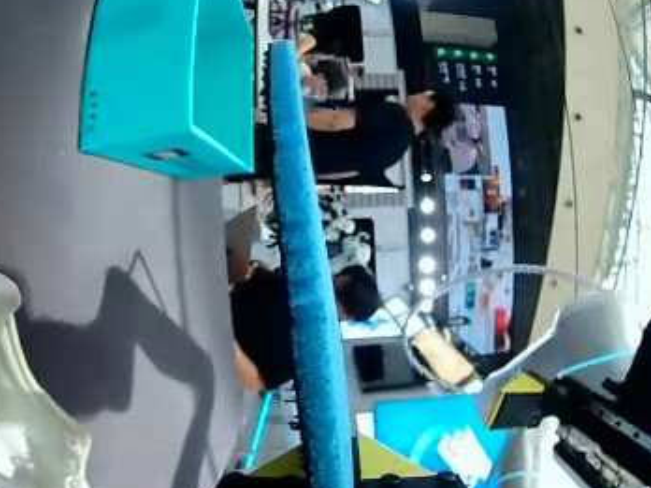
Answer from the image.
The point at (552, 204) is at a depth of 528 cm.
The point at (479, 128) lies at roughly 618 cm from the camera.
From the viewpoint of this photo, the point at (49, 141) is 32 cm away.
The vector from the point at (584, 92) to the point at (229, 73) has a length of 573 cm.
